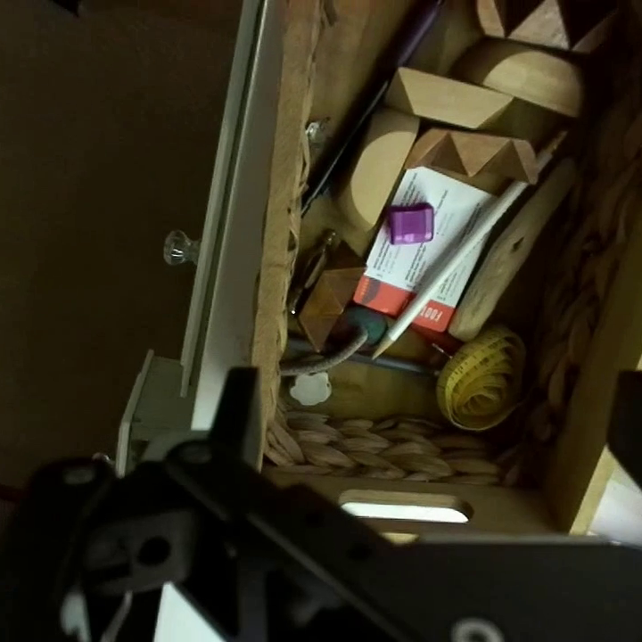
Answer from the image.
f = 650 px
- After a pan to centre the rolled yellow tape measure @ (478, 383) that goes twice as far as needed, on which side of centre does the rolled yellow tape measure @ (478, 383) end up, right or left?
- Left
- Reading the picture as a north-up map, is the rolled yellow tape measure @ (478, 383) further south than the white pencil @ (448, 268)?
- Yes
- Moving the white pencil @ (448, 268) the least distance sideways to touch a side border, which border, left or right, would it touch?
- Right
- If the photo were read like a map with north at the top, which of the rolled yellow tape measure @ (478, 383) or the white pencil @ (448, 268) would be further north?
- The white pencil
